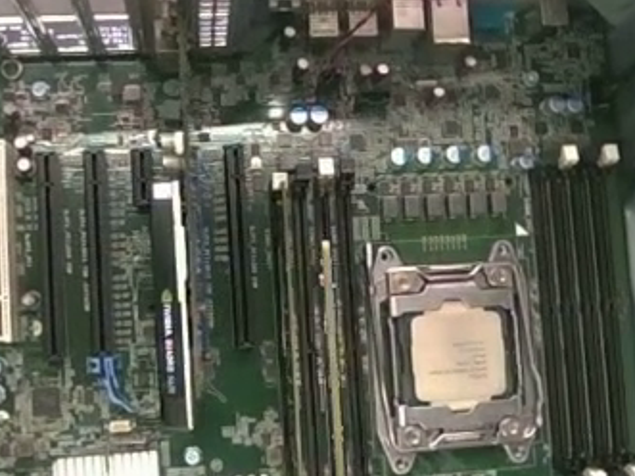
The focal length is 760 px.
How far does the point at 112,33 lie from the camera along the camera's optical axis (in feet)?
1.028

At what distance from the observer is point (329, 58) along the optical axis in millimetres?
355

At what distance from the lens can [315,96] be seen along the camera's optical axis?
13.95 inches

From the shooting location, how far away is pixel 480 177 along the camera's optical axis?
36.3cm

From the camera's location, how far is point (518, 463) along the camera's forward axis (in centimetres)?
35.2

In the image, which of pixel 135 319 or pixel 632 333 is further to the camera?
pixel 632 333

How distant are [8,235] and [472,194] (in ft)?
0.678

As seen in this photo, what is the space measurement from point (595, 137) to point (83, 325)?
0.257 m

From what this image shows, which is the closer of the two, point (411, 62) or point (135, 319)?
point (135, 319)

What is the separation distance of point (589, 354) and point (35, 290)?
25.5cm

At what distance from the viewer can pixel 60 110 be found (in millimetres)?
337

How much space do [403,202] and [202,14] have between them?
0.123m

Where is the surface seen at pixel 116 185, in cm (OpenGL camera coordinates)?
(-9.0, 2.3, -33.7)

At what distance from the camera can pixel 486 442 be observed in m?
0.346

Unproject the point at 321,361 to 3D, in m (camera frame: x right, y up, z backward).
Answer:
(0.002, -0.056, -0.340)

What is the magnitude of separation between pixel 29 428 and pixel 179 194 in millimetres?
132

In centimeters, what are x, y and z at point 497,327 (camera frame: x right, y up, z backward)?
(8.2, -4.1, -35.0)

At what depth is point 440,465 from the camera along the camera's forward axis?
1.140 feet

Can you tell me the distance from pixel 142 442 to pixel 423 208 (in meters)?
0.164

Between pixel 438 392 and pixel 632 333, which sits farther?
pixel 632 333

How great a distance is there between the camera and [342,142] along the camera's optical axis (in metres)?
0.355
